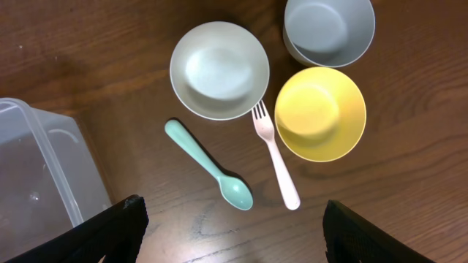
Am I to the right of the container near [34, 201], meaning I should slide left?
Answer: Yes.
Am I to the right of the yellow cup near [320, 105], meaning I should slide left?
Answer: No.
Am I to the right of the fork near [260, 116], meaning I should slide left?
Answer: No.
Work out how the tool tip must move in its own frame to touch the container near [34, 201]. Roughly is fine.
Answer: Measured from the fingertips in the gripper's frame, the container near [34, 201] lies 26 cm left, 14 cm down and 17 cm forward.
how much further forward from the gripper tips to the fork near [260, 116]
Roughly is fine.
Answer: I'd say 24 cm.
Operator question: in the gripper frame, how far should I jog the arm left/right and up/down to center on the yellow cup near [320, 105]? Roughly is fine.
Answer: The gripper should go 12 cm right and 4 cm down.
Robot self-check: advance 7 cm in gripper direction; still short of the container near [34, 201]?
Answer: Yes.
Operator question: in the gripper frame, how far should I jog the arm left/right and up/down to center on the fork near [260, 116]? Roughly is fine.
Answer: The sideways and vertical offset from the gripper's axis to the fork near [260, 116] is 4 cm right and 5 cm down.
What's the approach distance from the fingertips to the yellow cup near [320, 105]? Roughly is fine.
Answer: Looks like 25 cm.
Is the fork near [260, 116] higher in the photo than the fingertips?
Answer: Yes.
